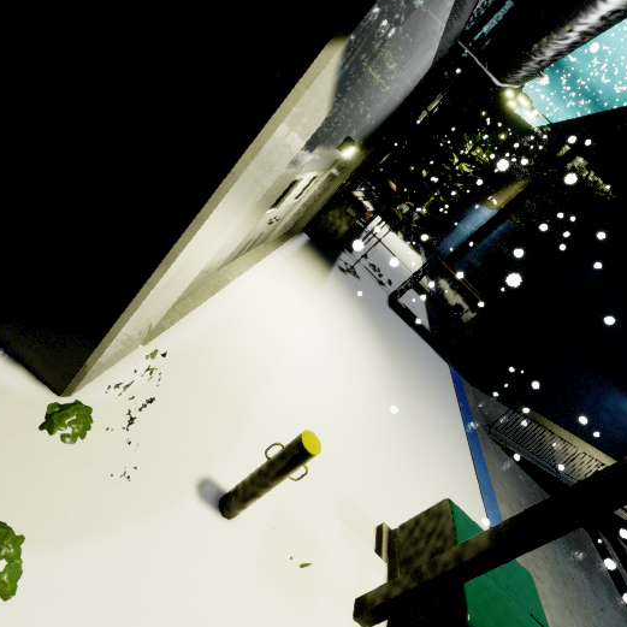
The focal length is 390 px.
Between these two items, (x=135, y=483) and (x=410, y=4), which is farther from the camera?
(x=135, y=483)

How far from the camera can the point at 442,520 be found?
4.42 metres

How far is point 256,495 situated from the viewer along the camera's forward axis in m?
3.38

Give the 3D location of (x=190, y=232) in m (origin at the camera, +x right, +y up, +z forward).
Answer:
(-0.79, 0.53, 2.46)

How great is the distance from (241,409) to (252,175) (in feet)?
10.4

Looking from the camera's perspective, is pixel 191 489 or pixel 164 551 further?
pixel 191 489

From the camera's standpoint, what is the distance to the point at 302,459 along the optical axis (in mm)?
3131

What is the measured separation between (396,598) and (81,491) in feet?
9.23

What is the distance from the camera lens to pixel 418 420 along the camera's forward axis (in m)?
8.18

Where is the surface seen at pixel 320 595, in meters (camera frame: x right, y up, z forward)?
(0.07, -2.58, 3.73)

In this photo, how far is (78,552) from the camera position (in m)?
2.67

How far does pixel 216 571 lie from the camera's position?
3.21 meters

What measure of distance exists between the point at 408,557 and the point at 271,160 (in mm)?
4367

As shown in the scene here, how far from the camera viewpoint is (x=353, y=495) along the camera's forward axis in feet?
17.1

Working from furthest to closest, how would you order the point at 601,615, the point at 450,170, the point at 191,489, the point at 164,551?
the point at 450,170 > the point at 601,615 > the point at 191,489 > the point at 164,551

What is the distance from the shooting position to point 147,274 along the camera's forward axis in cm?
261

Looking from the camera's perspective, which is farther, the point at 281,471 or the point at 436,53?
the point at 436,53

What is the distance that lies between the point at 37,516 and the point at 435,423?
7.64 metres

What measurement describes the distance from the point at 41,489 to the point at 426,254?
2761cm

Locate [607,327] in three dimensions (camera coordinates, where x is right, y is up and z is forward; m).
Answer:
(9.28, -0.41, 12.21)

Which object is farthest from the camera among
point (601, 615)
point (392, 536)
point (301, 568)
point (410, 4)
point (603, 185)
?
point (603, 185)

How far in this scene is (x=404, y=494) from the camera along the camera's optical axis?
606 centimetres

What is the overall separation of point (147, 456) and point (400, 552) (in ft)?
10.1
